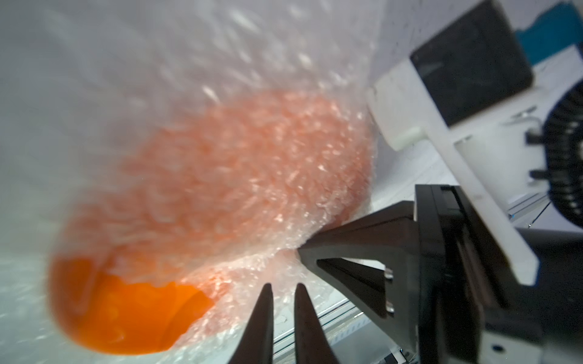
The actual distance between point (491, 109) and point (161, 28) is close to 11.1 cm.
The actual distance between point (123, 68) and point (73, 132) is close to 2.9 cm.
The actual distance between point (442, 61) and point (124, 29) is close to 10.4 cm.
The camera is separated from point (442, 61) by 6.6 cm.
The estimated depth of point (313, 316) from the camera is 7.3 cm.
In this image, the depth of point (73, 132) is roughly 7.4 cm.
